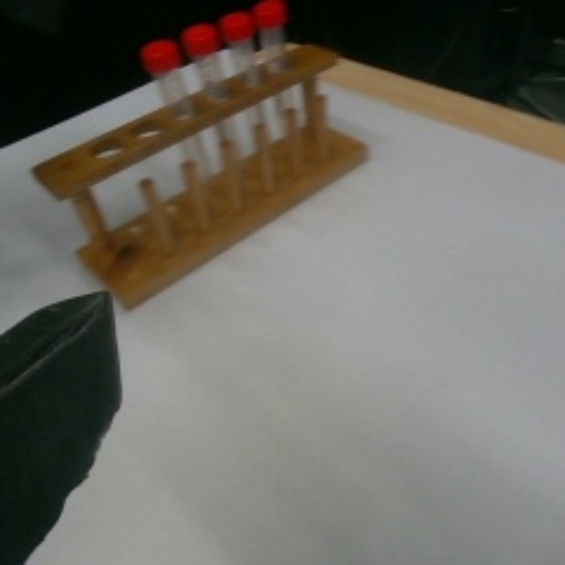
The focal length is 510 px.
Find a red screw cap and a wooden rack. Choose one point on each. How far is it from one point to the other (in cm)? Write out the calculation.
Red screw cap: at (198, 38), depth ≈ 32.1 cm
Wooden rack: at (140, 253), depth ≈ 35.5 cm
Difference across the image ≈ 14.2 cm
Depth difference = 35.5 - 32.1 = 3.4 cm
Total distance = sqrt(difference across the image^2 + depth difference^2) = sqrt(14.2^2 + 3.4^2) = 14.6 cm
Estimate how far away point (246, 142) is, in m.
0.48
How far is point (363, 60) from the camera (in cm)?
156.4
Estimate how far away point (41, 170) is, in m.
0.31
